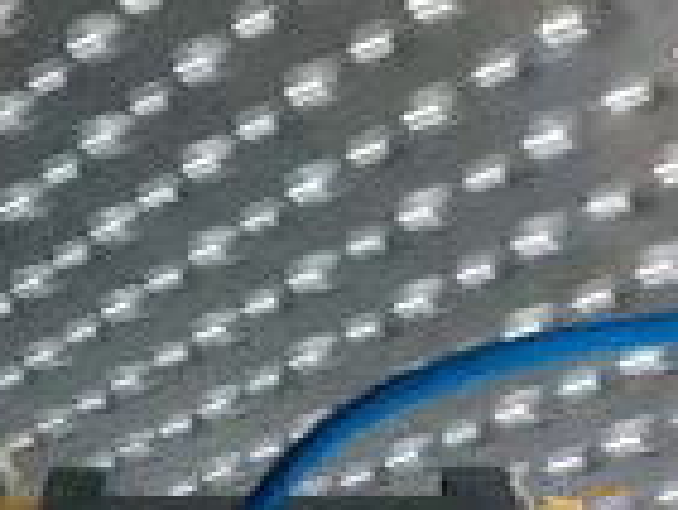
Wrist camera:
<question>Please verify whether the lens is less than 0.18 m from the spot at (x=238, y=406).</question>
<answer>no</answer>
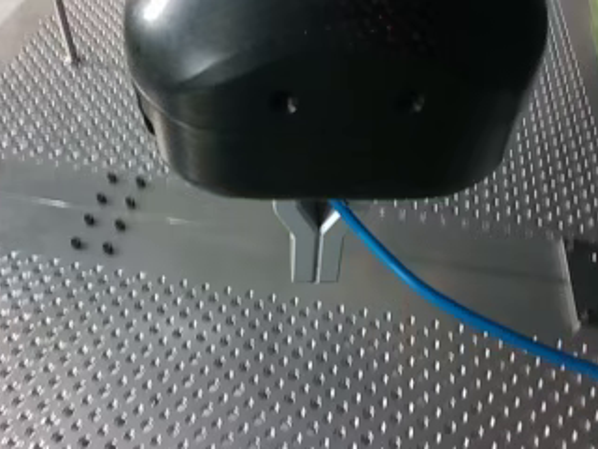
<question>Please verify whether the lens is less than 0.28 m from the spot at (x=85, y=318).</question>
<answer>no</answer>
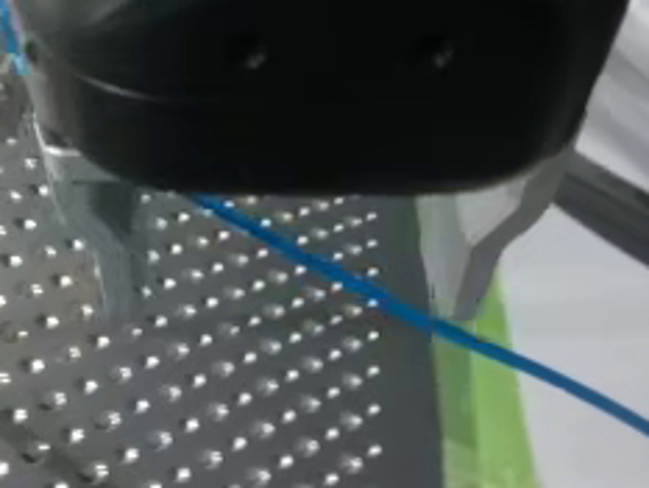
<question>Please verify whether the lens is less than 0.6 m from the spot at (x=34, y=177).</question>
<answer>yes</answer>
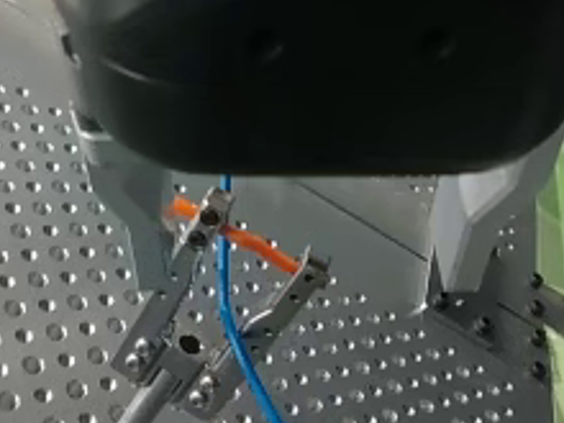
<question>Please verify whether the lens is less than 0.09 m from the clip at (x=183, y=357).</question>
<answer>no</answer>
